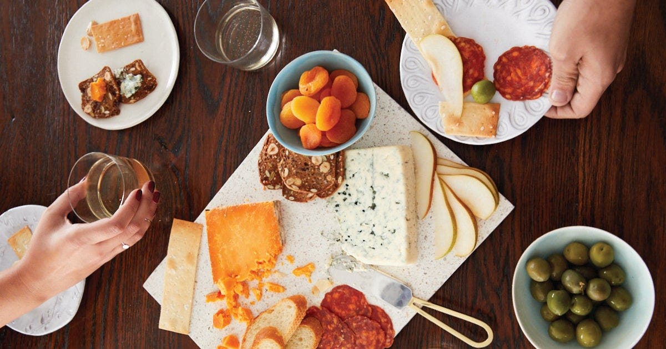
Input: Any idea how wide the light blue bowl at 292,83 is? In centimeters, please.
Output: 11.7
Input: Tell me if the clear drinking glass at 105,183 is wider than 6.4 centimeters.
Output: Yes
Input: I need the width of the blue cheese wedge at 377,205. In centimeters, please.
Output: 9.2
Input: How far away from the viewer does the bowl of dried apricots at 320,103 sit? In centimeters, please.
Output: 66.4
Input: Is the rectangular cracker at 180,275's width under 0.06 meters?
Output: Yes
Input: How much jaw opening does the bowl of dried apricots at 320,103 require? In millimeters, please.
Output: 116
